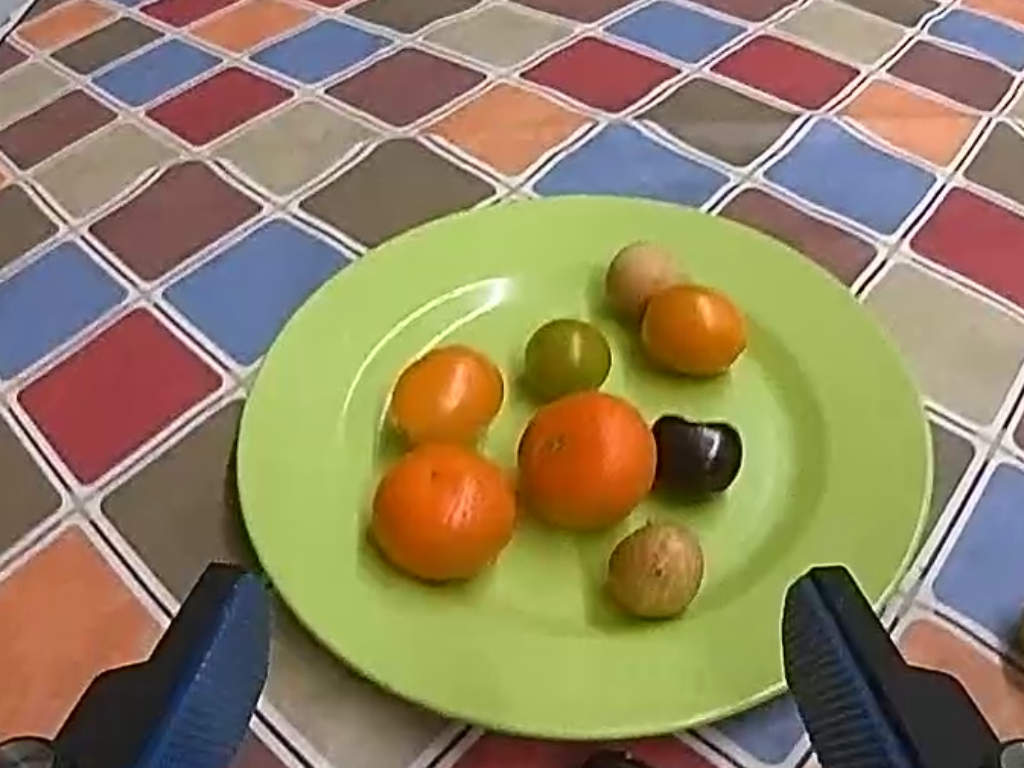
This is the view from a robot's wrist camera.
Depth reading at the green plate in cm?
24.2 centimetres

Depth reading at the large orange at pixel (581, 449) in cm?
26.0 centimetres

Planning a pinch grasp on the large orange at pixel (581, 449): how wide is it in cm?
3.9 centimetres

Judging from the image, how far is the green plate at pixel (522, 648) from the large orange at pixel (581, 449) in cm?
5.8 centimetres

